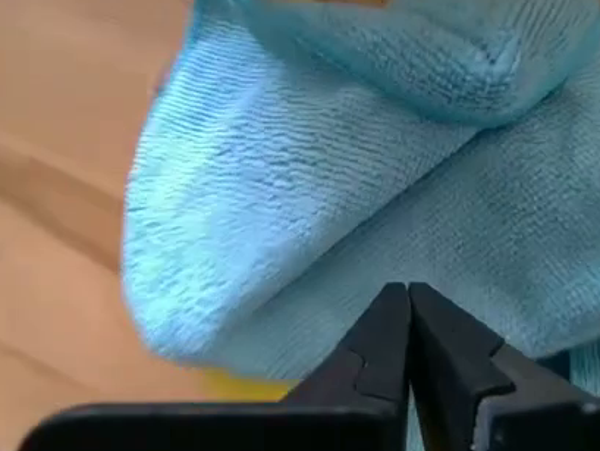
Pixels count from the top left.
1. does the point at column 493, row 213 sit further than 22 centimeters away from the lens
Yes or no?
No.
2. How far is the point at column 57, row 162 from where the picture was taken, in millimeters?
214 millimeters.
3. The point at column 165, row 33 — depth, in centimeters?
19.4 centimeters.
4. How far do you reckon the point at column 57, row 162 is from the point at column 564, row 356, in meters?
0.206 meters.
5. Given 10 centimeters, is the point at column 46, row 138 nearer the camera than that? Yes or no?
No.
